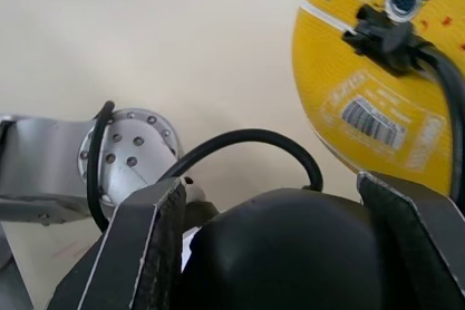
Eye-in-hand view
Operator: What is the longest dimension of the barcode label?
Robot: Roughly 1.3 inches.
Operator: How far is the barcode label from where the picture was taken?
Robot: About 8.3 inches from the camera.
